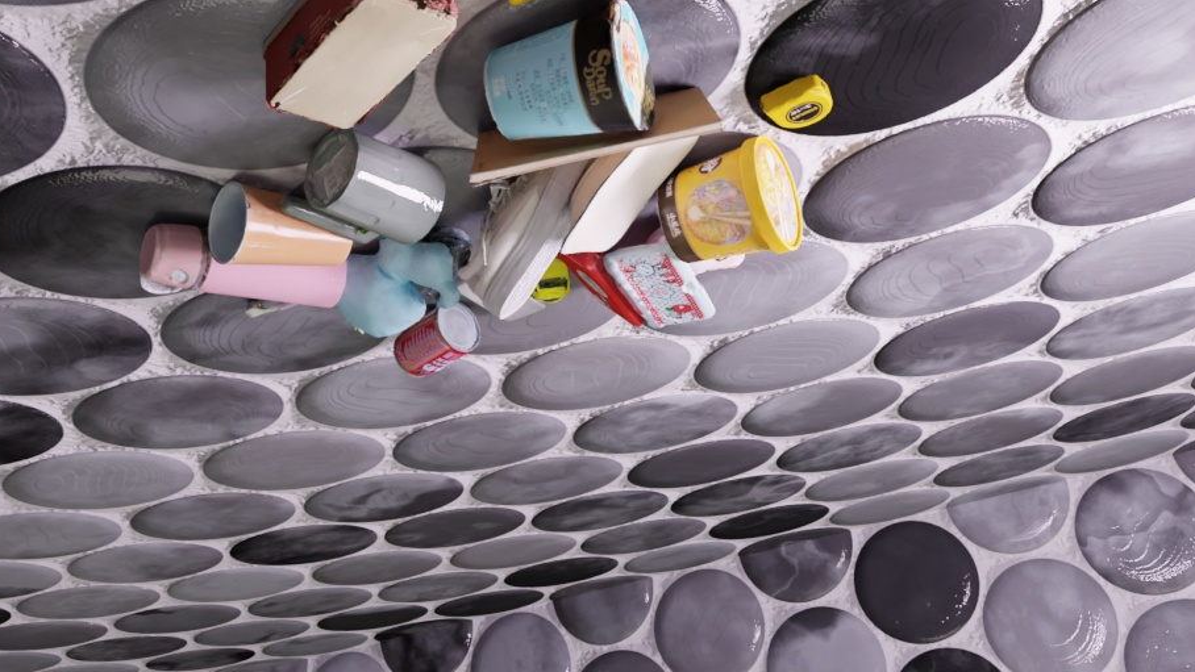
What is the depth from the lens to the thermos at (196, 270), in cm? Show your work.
Opposite edges: (140, 254), (347, 275)
True size across the line of sight ≈ 21.0 cm
Size in pixels = √((347 − 140)² + (275 − 254)²) = 208 px
Focal length ≈ 1210 px
Distance = focal length × true size ÷ size in pixels = 1210 × 21.0 ÷ 208 = 122.2 cm
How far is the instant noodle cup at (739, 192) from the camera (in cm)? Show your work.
Opposite edges: (657, 203), (801, 203)
True size across the line of sight ≈ 14.5 cm
Size in pixels = 801 − 657 = 144 px
Distance = focal length × true size ÷ size in pixels = 1210 × 14.5 ÷ 144 = 121.8 cm
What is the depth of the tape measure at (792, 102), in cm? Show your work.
Opposite edges: (762, 115), (828, 84)
True size across the line of sight ≈ 6.8 cm
Size in pixels = √((828 − 762)² + (115 − 84)²) = 73 px
Distance = focal length × true size ÷ size in pixels = 1210 × 6.8 ÷ 73 = 112.7 cm
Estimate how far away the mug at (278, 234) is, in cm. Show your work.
Opposite edges: (207, 237), (352, 240)
True size across the line of sight ≈ 14.0 cm
Size in pixels = √((352 − 207)² + (240 − 237)²) = 145 px
Distance = focal length × true size ÷ size in pixels = 1210 × 14.0 ÷ 145 = 116.8 cm
